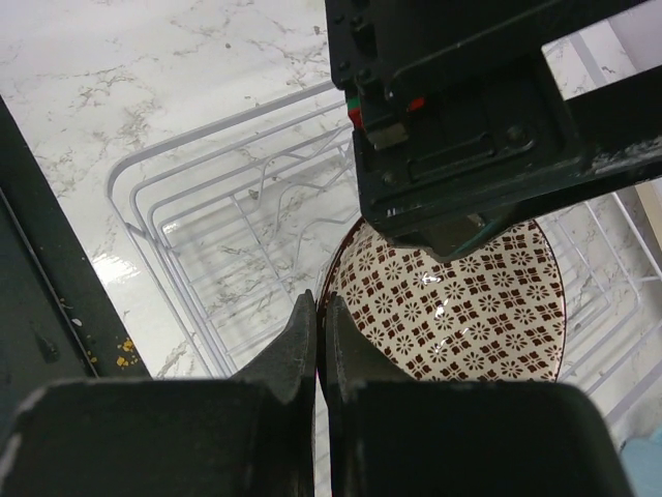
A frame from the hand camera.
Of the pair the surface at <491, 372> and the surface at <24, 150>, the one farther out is the surface at <24, 150>.
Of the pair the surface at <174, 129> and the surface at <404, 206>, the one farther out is the surface at <174, 129>.
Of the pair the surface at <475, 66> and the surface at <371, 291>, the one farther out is the surface at <371, 291>.
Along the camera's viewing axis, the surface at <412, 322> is 20 centimeters out.
